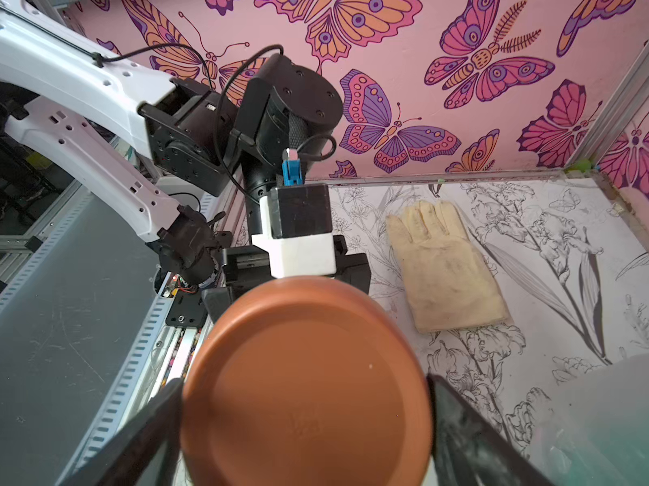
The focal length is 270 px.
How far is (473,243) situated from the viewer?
1.671 ft

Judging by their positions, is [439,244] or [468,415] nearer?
[468,415]

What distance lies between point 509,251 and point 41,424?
2.612 ft

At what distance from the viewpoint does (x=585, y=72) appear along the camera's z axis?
50.9cm

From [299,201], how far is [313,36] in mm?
478

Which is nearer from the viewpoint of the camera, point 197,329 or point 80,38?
point 80,38

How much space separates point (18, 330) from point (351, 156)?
76.7 cm

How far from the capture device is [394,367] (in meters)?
0.083

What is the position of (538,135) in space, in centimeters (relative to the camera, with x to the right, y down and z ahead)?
(44.2, -20.9, 60.2)

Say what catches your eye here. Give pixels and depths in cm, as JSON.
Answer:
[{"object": "pale glove", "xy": [445, 265], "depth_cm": 47.9}, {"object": "brown lid", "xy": [306, 391], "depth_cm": 8.2}]

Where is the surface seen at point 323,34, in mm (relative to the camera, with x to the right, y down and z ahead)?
(-4, -346, 482)

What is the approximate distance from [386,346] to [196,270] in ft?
1.487

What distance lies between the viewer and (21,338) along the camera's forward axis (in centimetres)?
47.7

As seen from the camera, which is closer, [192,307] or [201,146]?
[201,146]

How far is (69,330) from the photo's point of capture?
47.9 centimetres

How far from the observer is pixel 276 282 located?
0.089 metres

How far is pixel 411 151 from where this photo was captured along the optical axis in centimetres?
64.8

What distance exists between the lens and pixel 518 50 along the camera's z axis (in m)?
0.488
